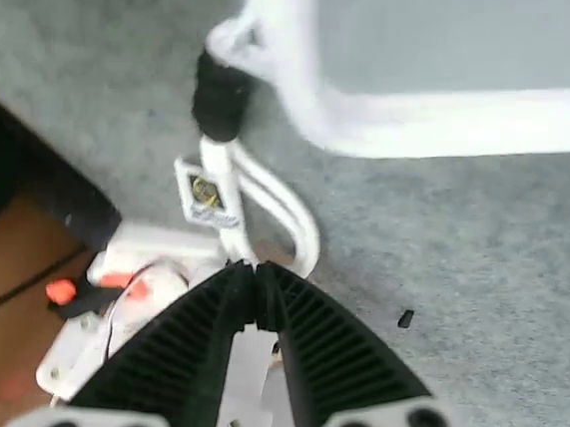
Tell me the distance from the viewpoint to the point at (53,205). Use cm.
21.3cm.
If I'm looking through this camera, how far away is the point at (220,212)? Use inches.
7.3in.
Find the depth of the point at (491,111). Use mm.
133mm.
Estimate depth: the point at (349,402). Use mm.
84mm.
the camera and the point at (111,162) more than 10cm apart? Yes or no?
Yes.
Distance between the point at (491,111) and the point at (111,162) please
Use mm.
142mm.
